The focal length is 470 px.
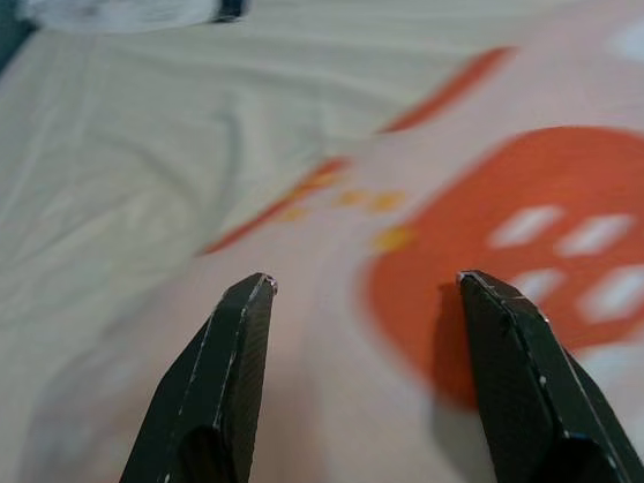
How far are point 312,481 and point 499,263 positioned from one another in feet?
0.22

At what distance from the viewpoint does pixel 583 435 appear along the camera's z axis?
0.213ft

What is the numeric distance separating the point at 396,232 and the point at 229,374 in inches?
2.89

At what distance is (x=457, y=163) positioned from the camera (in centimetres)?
14.4

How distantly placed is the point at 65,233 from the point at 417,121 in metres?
0.34

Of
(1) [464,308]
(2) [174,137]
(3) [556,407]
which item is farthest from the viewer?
(2) [174,137]

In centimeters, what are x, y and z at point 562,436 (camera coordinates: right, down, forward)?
(3.4, 2.8, 6.5)

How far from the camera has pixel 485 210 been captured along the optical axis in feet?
0.42

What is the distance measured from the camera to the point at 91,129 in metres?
0.49

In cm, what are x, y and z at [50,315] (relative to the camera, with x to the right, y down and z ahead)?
(-20.3, 5.5, 35.2)

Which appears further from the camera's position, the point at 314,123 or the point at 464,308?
the point at 314,123

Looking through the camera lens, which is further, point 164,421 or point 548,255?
point 548,255

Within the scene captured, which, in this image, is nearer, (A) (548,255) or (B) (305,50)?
(A) (548,255)

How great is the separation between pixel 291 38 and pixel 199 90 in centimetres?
11.8

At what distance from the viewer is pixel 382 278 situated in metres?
0.12

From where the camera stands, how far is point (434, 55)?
0.42 meters

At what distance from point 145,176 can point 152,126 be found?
0.242 ft

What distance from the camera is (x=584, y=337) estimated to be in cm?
9.8

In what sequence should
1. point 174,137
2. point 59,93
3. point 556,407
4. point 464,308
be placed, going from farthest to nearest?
point 59,93, point 174,137, point 464,308, point 556,407

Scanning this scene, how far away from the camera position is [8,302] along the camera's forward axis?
36.5cm

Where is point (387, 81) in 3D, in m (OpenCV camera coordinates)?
(0.059, -0.145, 0.420)

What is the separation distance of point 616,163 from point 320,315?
88mm

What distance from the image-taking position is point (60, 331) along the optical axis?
0.34 m
